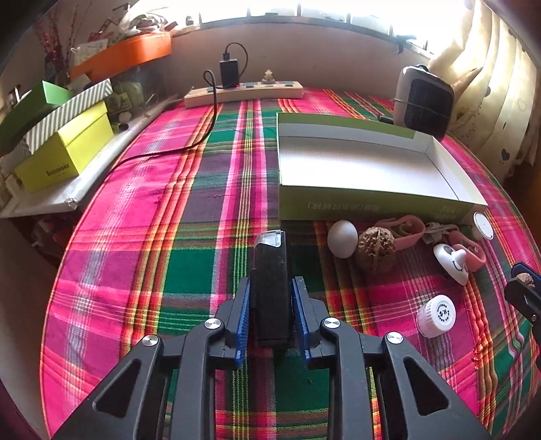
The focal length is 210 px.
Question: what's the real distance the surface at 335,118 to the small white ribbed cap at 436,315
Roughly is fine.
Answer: 24 centimeters.

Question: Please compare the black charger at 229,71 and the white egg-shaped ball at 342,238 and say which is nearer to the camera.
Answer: The white egg-shaped ball.

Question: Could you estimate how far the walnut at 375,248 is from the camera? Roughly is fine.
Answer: 12 centimeters.

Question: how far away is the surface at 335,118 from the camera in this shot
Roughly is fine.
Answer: 23 centimeters.

